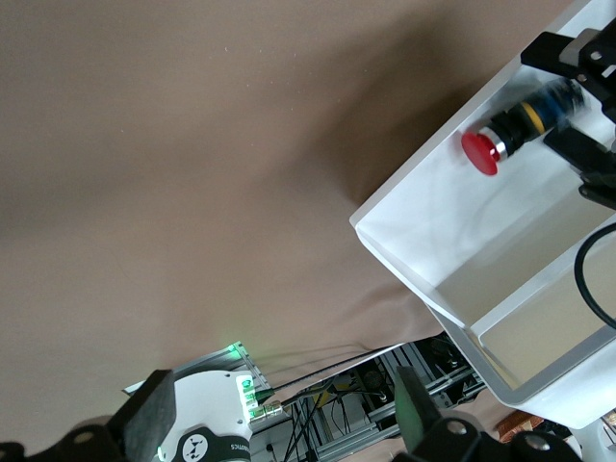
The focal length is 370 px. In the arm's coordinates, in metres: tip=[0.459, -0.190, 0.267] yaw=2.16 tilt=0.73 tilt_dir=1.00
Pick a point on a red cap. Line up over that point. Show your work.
Red cap: at (479, 149)
Where the gripper would land: (201, 117)
Offset right in the picture ~ 0.194 m
Offset up in the picture ~ 0.008 m (measured parallel to the ground, though from here the point appears below the landing spot)
Picture right, in the arm's axes = (cos(yaw), sin(yaw)) = (cos(2.16), sin(2.16)) = (-0.556, 0.831)
Picture up, in the arm's axes = (-sin(yaw), cos(yaw)) = (-0.831, -0.556)
Move = offset right * picture right + offset up * picture up = 0.194 * (-0.556, 0.831) + 0.008 * (-0.831, -0.556) = (-0.115, 0.157) m
New position = tip + move = (0.459, -0.190) + (-0.115, 0.157) = (0.344, -0.033) m
Distance to move = sqrt((-0.115)**2 + 0.157**2) = 0.195 m
Lined up before moving (within 0.02 m)? 0.195 >= 0.02, so no
